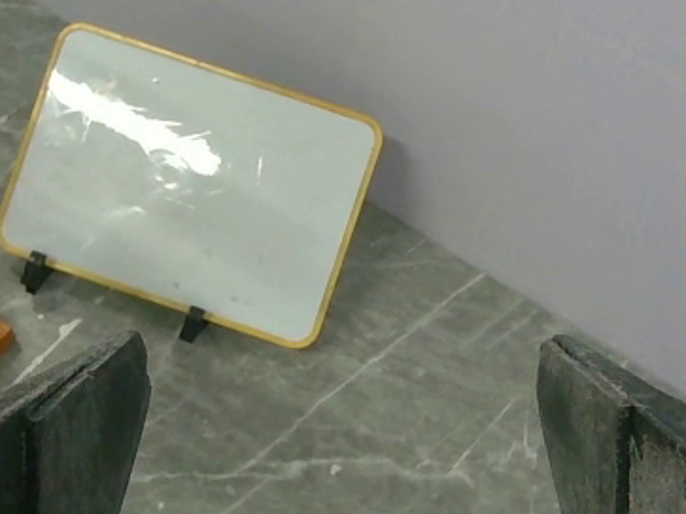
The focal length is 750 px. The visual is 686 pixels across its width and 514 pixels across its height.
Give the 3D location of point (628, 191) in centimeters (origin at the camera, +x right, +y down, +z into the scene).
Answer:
(22.5, -5.1, 57.8)

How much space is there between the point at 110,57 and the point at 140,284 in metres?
0.20

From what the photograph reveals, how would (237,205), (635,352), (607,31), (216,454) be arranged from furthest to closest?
(635,352) > (237,205) > (216,454) > (607,31)

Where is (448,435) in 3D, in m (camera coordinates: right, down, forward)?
(0.092, 0.156, 0.645)

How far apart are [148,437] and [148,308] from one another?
11.9 centimetres

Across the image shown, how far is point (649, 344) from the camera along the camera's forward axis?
683mm

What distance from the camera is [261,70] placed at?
2.391 feet

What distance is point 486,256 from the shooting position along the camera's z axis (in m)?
0.73

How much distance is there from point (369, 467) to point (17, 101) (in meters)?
0.52

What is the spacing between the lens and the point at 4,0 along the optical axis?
863mm

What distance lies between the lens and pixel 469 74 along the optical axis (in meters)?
0.59

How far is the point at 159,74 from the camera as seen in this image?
652mm

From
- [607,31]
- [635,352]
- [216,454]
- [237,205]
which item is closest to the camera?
[607,31]

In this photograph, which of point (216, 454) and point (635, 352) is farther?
point (635, 352)

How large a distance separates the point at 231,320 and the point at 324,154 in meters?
0.17

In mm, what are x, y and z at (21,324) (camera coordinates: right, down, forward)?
(-277, 58, 650)

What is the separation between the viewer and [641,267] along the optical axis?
62.2 centimetres

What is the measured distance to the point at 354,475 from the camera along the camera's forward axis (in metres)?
0.61

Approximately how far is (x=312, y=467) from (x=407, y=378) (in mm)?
118

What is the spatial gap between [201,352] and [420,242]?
0.24 metres

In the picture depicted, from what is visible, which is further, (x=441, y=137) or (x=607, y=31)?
(x=441, y=137)

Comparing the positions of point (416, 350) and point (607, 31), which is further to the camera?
point (416, 350)

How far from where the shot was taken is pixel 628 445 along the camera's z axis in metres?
0.10
